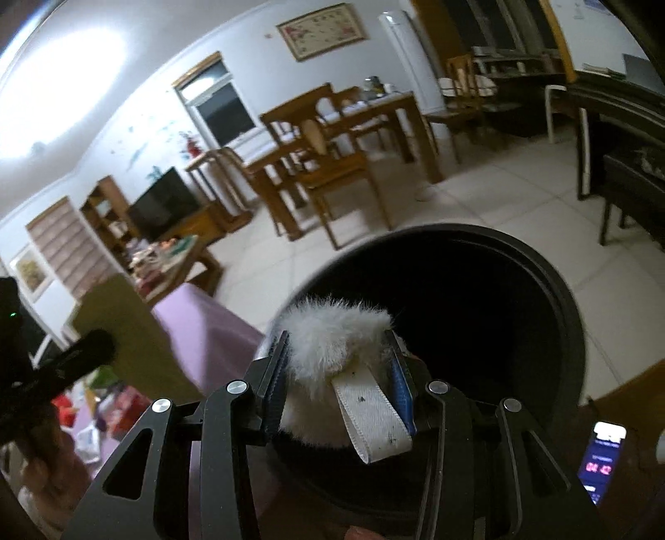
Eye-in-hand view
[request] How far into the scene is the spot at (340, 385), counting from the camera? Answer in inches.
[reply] 3.7 inches.
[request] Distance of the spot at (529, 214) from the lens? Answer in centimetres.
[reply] 124.5 centimetres, roughly.
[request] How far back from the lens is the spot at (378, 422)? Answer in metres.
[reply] Approximately 0.077 metres.
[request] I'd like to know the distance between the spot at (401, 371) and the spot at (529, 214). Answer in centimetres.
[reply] Estimated: 172.9 centimetres.
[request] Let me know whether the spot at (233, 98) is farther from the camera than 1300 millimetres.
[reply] yes
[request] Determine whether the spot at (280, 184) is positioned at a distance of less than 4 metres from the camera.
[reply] yes
